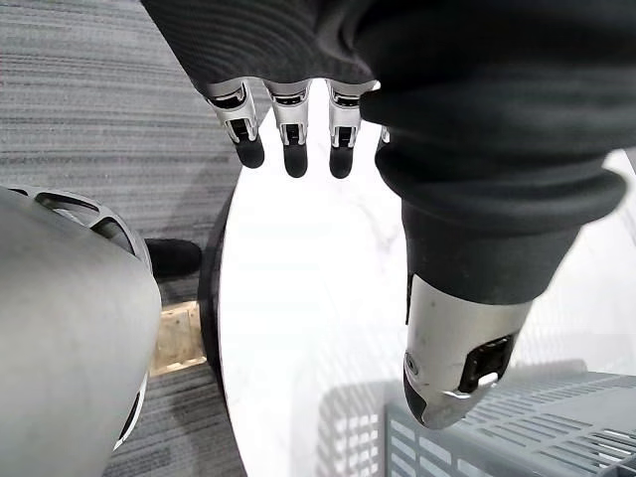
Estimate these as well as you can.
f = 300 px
Input: Where along the depth axis is the point at 200,252, counting from the camera (millimeters)? Tell me briefly.
Output: About 624 mm from the camera.
Input: I need to know if the point at 590,329 is closer than 800 mm to the camera.
Output: yes
Input: depth of the point at 585,422
(Unit: millimeters) Answer in a sentence.
Output: It's 231 mm away.
Input: From the camera, how far is the point at 305,279 (millimeters)? Tell me briefly.
Output: 288 mm.
Input: Say how far the point at 590,329 is from the point at 408,412. (Unit: millimeters) Tell me briefly.
Output: 390 mm
Input: Give the depth of the point at 373,189 relative to the camera. (Unit: millimeters) Tell me briefly.
Output: 332 mm from the camera.
Input: The point at 408,412 vs the point at 580,349, which is nearer the lens? Tell me briefly.
Output: Looks like the point at 408,412.
Input: Please give distance of the point at 305,279 from the point at 580,349. (Unit: millimeters) Tell me briefly.
Output: Estimated: 443 mm.
